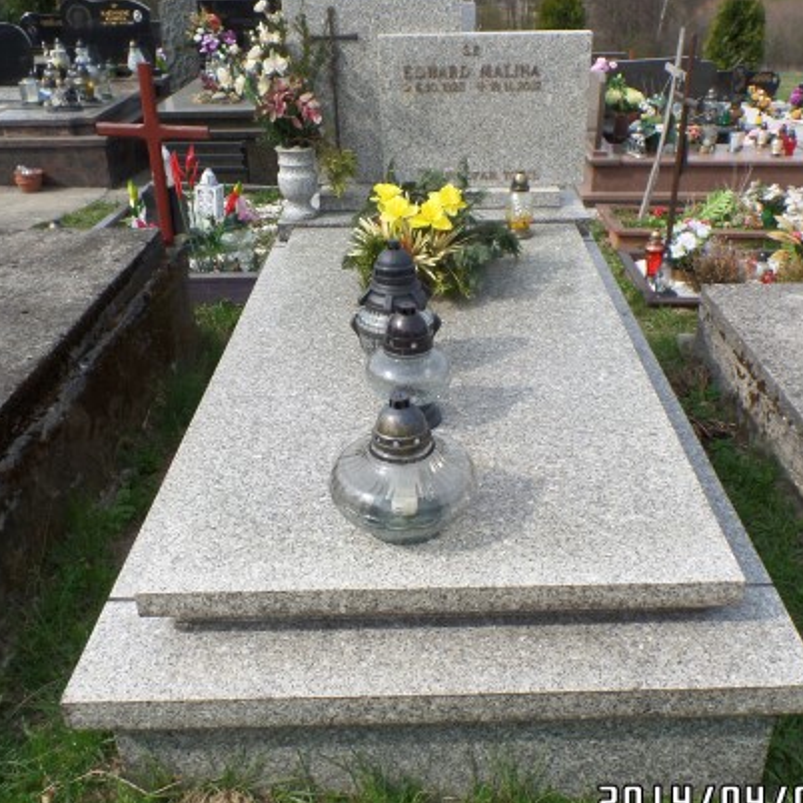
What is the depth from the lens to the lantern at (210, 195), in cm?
373.1
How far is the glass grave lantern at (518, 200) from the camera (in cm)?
266.2
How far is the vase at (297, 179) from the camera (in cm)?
291.1
